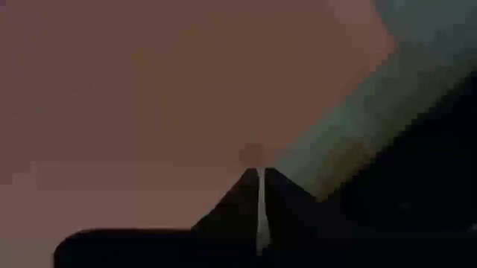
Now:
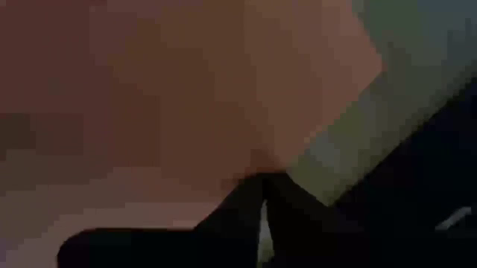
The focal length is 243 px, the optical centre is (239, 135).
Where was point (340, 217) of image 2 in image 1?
on the gripper
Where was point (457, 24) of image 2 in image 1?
out of view
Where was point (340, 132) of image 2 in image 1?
[354, 91]
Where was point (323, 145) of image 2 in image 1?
[335, 103]
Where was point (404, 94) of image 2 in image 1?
[428, 52]
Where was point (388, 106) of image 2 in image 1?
[409, 65]
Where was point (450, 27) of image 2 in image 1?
out of view
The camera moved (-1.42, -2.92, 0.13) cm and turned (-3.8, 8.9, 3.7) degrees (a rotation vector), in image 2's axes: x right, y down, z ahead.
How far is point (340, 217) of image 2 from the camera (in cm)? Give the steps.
In image 1: it moves with the camera, so can't triangulate
Estimated depth ≈ 6.3 cm
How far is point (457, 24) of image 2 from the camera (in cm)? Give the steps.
In image 1: out of view, so can't triangulate
Estimated depth ≈ 10.0 cm
